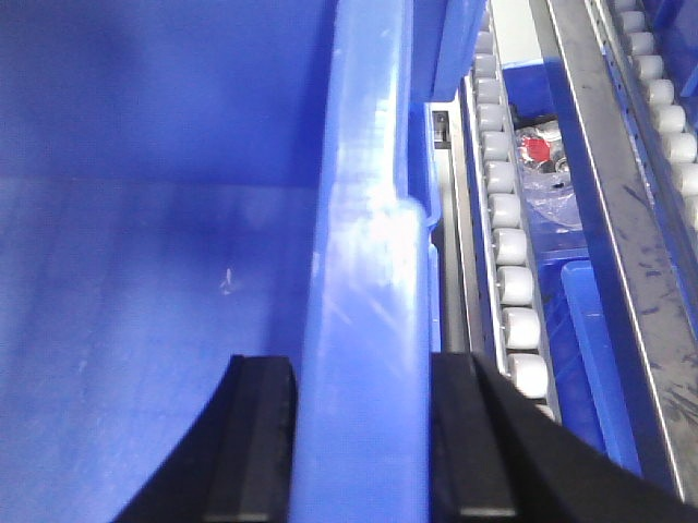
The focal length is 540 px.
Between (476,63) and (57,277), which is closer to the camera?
(57,277)

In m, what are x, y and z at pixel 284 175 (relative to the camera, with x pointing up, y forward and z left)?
(0.039, 0.302, 0.036)

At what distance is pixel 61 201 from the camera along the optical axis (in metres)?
0.311

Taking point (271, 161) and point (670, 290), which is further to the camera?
point (670, 290)

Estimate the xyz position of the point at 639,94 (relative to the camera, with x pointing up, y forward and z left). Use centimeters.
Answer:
(14.8, 52.9, -28.5)

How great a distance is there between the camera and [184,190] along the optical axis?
11.99 inches

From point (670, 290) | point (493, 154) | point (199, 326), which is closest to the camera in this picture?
point (199, 326)

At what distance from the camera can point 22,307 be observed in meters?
0.283

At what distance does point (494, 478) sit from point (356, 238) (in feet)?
0.159

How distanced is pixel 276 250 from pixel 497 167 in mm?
266

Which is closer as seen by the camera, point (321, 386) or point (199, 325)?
point (321, 386)

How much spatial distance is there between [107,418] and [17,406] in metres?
0.046

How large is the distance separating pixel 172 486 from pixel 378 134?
0.078 metres

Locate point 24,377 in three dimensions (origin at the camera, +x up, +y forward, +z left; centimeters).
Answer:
(-6.5, 26.6, 15.8)

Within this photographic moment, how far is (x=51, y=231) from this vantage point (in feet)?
0.996

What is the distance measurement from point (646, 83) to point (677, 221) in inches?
6.60

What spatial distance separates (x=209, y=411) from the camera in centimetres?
9.4

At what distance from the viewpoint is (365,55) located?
0.129 metres

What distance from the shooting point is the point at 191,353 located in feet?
0.870

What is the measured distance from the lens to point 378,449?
0.086 meters

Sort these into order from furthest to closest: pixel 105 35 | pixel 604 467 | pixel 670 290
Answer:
pixel 670 290
pixel 105 35
pixel 604 467

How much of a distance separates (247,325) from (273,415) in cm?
19.0

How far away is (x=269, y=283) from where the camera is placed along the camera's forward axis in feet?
0.951
